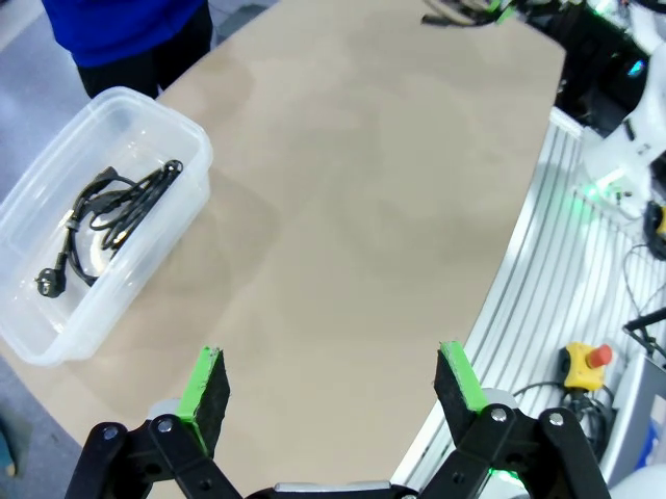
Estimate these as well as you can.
Q: Camera distance of point (242, 217)?
A: Around 487 mm
Q: Is point (152, 161) more distant from the camera than 700 mm? Write 1 for yes and 0 for no.
A: 0
Q: Length of the straight line joining point (303, 205) and point (589, 233)?
A: Around 646 mm
Q: Give me the range from the camera to point (362, 80).
A: Around 593 mm
Q: Point (589, 233) or point (247, 156): which one is nearer the camera?
A: Point (247, 156)
Q: Give me the range from the camera to point (303, 205).
A: Around 500 mm
Q: How far off is point (242, 217) from point (247, 156)?
A: Around 98 mm
Q: How far does the camera sit from point (565, 278)?
A: Around 661 mm
